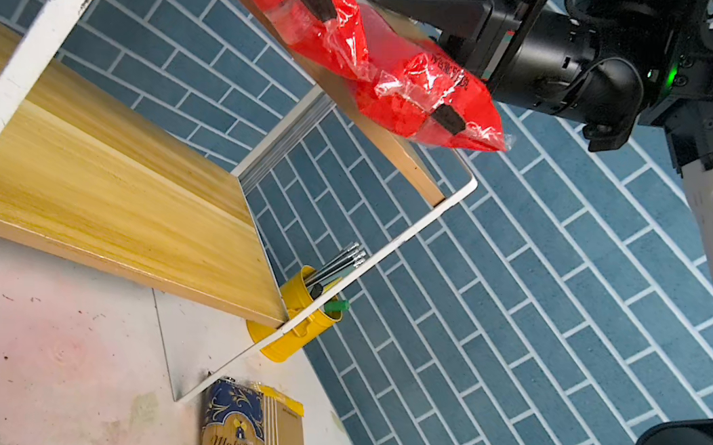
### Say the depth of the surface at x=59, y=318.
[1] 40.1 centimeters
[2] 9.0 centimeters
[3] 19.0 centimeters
1

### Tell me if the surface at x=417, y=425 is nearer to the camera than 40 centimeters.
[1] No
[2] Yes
1

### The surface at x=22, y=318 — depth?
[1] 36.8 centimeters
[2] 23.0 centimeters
1

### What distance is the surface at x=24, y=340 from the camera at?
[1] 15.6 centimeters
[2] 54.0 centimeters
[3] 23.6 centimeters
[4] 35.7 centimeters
4

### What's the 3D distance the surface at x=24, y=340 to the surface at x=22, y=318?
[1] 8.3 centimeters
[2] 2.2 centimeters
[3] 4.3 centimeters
2

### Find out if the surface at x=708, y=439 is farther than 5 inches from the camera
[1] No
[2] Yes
2

